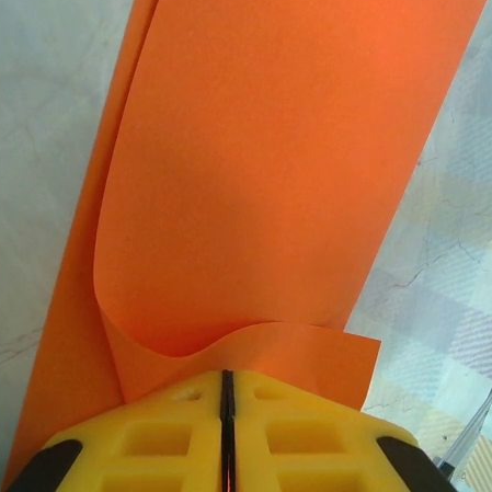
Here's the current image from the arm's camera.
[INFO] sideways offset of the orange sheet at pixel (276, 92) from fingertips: 1 cm to the right
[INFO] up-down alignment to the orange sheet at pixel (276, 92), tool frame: 6 cm up
